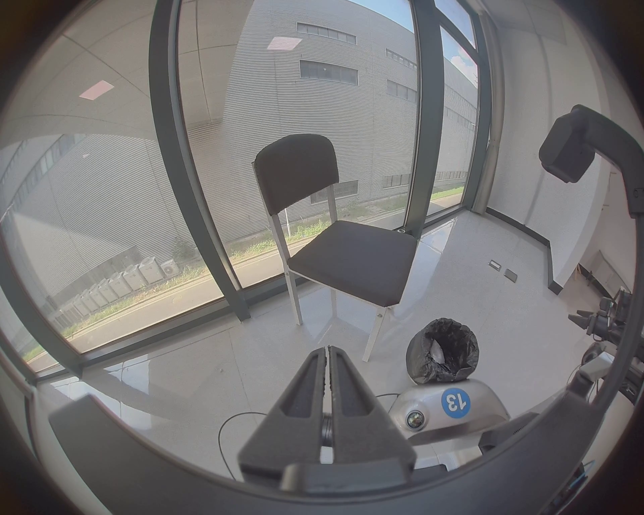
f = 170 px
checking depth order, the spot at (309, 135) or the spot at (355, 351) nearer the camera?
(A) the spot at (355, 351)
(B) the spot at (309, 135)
(B)
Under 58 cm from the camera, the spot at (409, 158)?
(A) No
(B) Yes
(A)
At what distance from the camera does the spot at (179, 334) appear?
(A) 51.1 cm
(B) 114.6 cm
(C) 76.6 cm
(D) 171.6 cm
(C)
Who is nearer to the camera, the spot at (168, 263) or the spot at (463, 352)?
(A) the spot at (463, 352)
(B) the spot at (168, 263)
(A)
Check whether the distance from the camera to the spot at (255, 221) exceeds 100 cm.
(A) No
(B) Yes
(A)
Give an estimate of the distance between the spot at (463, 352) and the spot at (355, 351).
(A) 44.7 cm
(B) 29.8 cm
(A)
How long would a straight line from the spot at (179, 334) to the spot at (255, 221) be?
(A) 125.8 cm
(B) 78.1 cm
(B)
